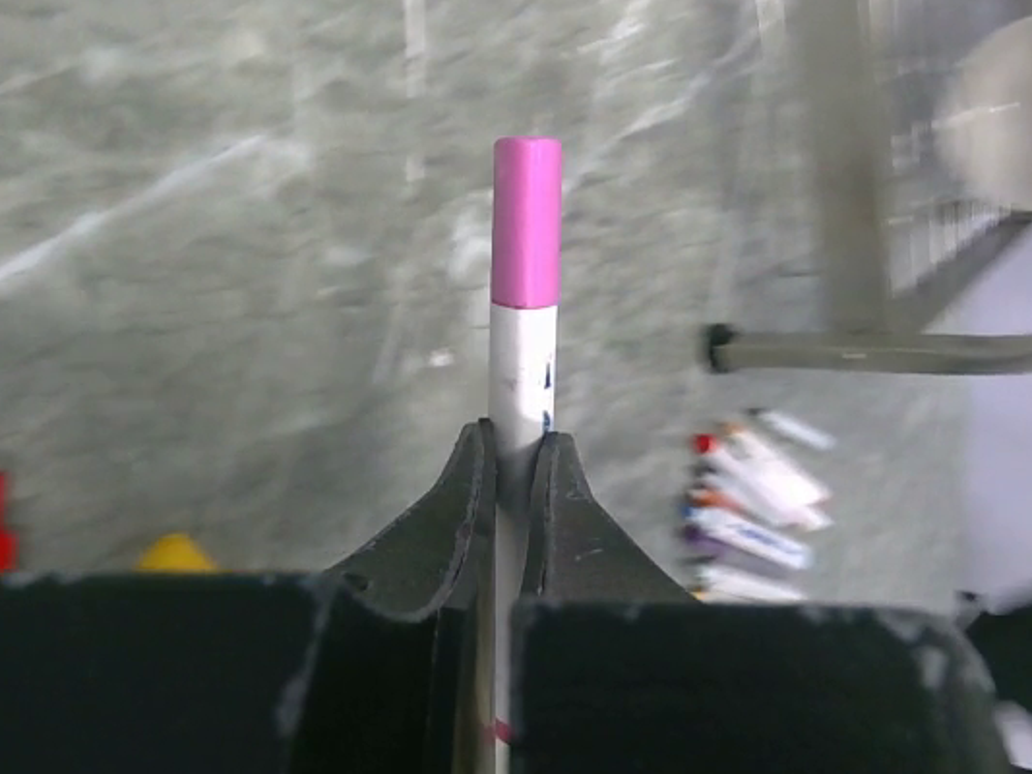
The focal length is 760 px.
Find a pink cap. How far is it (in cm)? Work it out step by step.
Location: (525, 159)
Endpoints: (524, 308), (528, 138)
Apparent size = sqrt((528 - 524)^2 + (308 - 138)^2) = 170 px
Real size: about 2.9 cm
Depth = focal length * real size / apparent size = 760 * 2.9 / 170 = 13.0 cm
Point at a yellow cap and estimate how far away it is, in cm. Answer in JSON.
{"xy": [171, 554], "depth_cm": 16.6}
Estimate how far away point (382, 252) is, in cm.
21.2
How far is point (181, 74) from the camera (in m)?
0.170
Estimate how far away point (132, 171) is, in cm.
16.3
